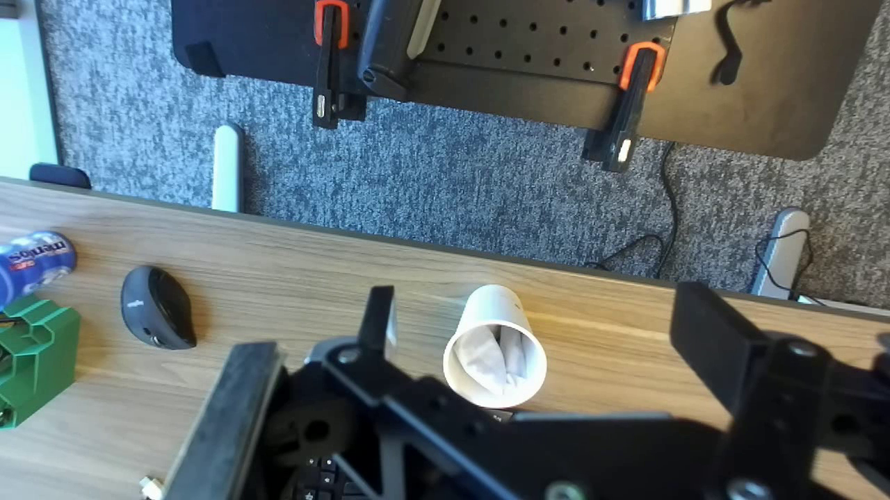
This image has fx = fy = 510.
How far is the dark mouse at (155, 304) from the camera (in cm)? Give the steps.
Physical span ~ 9.2 cm
Edge pixels: (150, 266), (162, 348)
Apparent span = sqrt((162 - 150)**2 + (348 - 266)**2) = 83 px
Distance from the camera = focal length * physical span / apparent span = 510 * 9.2 / 83 = 56.5 cm
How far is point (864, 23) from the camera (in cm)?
41.4
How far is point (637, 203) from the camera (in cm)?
120.4
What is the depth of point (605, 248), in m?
1.243
